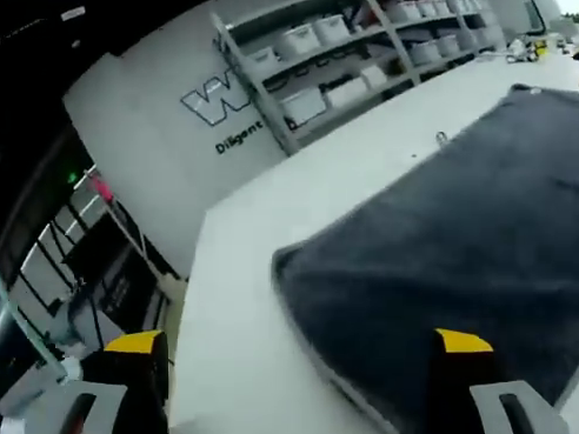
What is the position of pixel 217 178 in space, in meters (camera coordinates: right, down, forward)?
(-0.661, -0.357, 2.206)

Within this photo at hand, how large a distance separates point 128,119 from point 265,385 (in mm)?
2290

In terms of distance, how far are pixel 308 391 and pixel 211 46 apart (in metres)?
2.420

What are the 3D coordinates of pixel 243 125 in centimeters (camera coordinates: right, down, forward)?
(-42.8, -84.3, 216.7)

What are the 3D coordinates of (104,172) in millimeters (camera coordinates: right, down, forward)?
(-1604, -401, 1707)

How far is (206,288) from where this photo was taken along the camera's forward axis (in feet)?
0.722

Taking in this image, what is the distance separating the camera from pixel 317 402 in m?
0.105

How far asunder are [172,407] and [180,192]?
7.281 ft

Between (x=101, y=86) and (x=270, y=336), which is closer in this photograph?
(x=270, y=336)

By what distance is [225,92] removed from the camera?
2000 millimetres

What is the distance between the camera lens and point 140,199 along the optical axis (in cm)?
195.1

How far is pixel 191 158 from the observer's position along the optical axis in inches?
81.95

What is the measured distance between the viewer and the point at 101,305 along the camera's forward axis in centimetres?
125.3

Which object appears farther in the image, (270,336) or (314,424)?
(270,336)

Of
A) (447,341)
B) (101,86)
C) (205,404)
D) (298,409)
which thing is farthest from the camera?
(101,86)

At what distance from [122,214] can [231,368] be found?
2.280m

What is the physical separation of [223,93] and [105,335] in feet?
7.021

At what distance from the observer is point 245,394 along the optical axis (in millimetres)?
125

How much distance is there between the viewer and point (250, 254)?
0.227 metres

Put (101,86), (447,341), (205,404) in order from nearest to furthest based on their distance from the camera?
1. (447,341)
2. (205,404)
3. (101,86)

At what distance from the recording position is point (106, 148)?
166.4 cm

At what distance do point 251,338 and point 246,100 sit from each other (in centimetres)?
228.2

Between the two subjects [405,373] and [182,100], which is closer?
[405,373]
